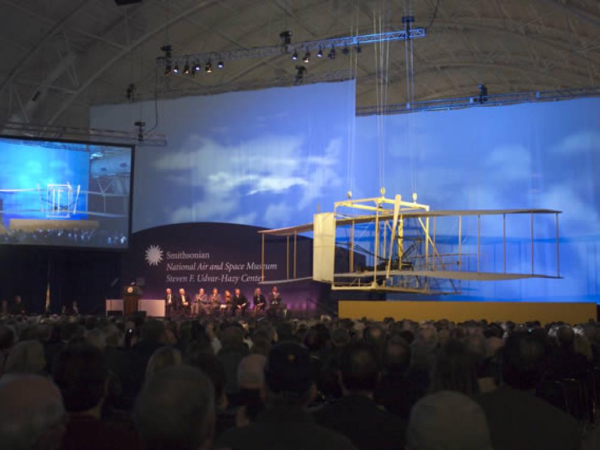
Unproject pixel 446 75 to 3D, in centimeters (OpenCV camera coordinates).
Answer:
(614, -627, 2848)

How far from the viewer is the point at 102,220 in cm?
1988

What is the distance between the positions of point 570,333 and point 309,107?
16.3 m

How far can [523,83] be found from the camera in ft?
92.3

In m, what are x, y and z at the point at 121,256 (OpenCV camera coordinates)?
(-5.99, 1.06, 22.83)

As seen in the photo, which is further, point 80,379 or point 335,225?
point 335,225

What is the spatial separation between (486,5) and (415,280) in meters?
9.78

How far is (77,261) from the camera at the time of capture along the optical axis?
2334 cm

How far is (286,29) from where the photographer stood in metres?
22.1

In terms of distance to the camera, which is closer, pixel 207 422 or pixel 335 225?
pixel 207 422

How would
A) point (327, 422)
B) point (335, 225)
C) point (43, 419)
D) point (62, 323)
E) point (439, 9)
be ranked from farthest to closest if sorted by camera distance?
1. point (439, 9)
2. point (335, 225)
3. point (62, 323)
4. point (327, 422)
5. point (43, 419)

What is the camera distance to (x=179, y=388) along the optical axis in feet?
4.93

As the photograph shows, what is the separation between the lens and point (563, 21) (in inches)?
882

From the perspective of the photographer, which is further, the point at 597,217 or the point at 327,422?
the point at 597,217

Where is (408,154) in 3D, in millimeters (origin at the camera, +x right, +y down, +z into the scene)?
(3450, -2246, 21672)

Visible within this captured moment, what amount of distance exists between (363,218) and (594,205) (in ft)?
28.5

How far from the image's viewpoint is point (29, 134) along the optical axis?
74.6 ft

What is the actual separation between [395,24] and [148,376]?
21.9 meters

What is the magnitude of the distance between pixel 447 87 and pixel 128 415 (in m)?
28.1

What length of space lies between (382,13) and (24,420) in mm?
23031

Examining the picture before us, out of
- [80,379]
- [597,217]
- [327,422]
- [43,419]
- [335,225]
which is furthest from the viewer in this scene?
[597,217]

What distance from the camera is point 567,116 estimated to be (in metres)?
20.2

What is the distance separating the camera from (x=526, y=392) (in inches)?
111
